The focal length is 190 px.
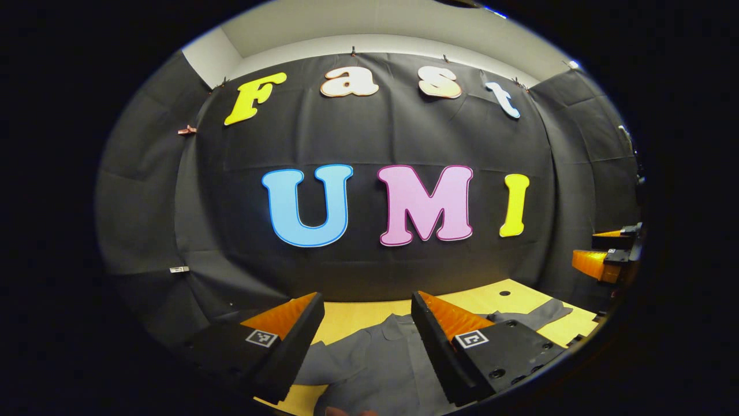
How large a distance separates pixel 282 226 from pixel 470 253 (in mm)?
741

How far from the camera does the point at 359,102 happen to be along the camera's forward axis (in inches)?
23.82

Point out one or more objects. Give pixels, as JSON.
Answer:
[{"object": "garment", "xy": [380, 357]}]

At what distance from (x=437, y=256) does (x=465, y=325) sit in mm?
640

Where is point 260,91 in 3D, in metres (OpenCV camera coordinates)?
(-0.498, -0.637, 0.559)

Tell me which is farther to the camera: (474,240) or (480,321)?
(474,240)

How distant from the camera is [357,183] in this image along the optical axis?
63.3 centimetres

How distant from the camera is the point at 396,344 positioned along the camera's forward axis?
400mm

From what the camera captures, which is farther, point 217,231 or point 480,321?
point 217,231

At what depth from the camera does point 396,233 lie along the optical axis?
0.650 m

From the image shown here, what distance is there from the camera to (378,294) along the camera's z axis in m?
0.704

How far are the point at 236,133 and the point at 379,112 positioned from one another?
612 millimetres

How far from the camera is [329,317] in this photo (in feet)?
1.920

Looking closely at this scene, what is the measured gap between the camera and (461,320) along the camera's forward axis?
0.082 metres

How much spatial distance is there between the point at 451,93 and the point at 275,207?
2.976ft

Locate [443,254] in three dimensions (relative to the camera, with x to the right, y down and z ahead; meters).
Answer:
(0.293, 0.183, 0.662)

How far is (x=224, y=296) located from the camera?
557mm
